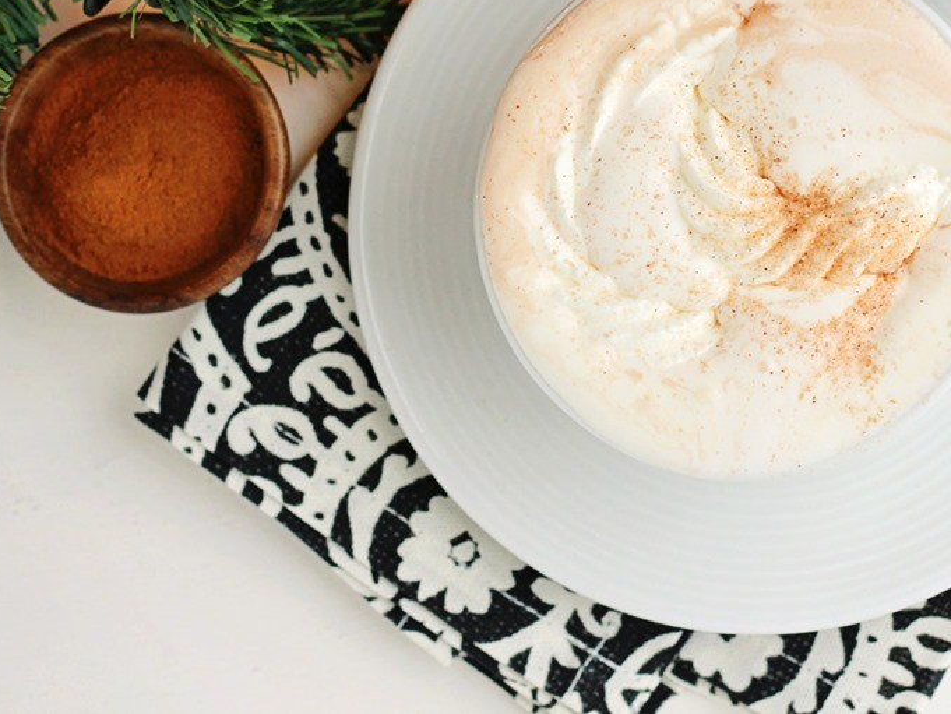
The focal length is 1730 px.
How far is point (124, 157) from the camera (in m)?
0.361
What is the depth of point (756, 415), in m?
0.307
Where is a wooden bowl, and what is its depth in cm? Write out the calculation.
Location: (159, 190)
Opposite edges: (10, 94), (264, 242)
Size in the image = √((264 − 10)² + (242 − 94)²) = 294 px
Actual size ≈ 6.1 cm
Depth = focal length × actual size / size in the image = 1730 × 6.1 / 294 = 35.9 cm
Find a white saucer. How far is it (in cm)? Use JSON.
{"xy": [898, 472], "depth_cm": 35.3}
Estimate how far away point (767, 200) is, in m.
0.300
